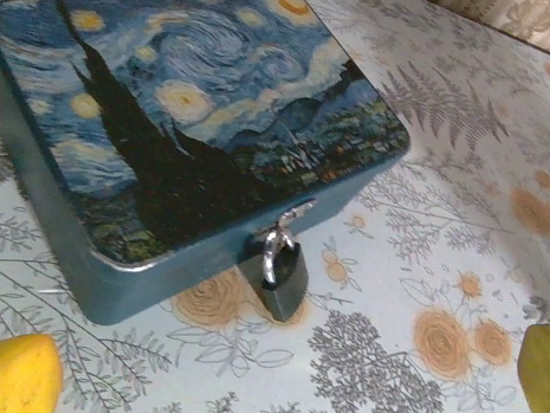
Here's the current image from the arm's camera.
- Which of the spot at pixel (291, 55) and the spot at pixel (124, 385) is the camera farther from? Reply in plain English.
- That's the spot at pixel (291, 55).
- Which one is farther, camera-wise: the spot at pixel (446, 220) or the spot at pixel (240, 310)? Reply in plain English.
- The spot at pixel (446, 220), it's more distant.
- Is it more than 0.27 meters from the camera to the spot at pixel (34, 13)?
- No
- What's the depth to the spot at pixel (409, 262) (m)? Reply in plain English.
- I'd say 0.304 meters.
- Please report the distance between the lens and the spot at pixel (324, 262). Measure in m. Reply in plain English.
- Estimated at 0.277 meters.
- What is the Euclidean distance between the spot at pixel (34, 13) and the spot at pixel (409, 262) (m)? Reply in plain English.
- Looks like 0.250 meters.
